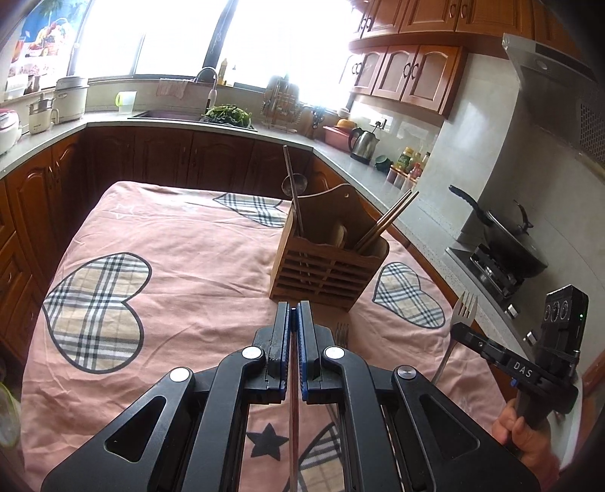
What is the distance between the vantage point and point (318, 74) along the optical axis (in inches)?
65.92

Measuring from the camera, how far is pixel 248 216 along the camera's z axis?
524 millimetres

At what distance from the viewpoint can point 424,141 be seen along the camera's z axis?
1203 mm

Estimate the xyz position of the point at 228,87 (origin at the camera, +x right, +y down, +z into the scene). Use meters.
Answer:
(-0.534, -1.175, 1.382)

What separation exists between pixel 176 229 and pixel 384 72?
1476 mm

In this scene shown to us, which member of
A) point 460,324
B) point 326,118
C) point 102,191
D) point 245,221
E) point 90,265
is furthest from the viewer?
point 326,118

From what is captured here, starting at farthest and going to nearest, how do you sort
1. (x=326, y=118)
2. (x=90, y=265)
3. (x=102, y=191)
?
(x=326, y=118) > (x=102, y=191) > (x=90, y=265)

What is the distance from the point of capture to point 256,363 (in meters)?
0.072

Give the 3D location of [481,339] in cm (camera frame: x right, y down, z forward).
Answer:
(17.5, 8.9, 16.4)

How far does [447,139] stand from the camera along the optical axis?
842 millimetres

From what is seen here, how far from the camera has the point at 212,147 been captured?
45.74 inches

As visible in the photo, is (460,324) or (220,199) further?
(220,199)

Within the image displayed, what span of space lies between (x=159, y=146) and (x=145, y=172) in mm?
183

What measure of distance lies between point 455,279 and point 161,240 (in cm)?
67.9

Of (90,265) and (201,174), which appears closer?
(90,265)

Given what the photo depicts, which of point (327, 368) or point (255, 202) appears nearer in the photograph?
point (327, 368)

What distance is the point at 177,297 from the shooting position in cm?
28.3

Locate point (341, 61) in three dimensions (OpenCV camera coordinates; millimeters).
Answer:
(355, -1561, 1509)

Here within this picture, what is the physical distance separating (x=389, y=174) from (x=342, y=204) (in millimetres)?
1030

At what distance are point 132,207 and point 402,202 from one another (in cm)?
52.6

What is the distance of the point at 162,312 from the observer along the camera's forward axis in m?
0.256

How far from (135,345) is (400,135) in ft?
5.626

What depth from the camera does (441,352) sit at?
0.353 m
